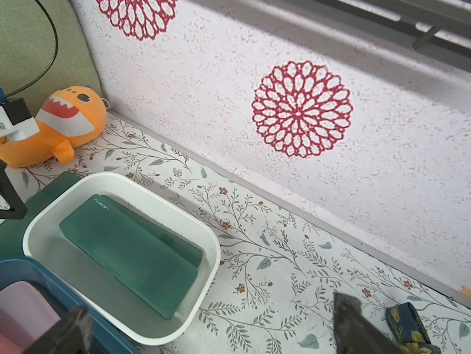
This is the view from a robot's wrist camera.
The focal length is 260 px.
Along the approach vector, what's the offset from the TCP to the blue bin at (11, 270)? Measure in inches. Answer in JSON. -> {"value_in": 6.7}
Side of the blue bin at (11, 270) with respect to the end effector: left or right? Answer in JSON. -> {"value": "left"}
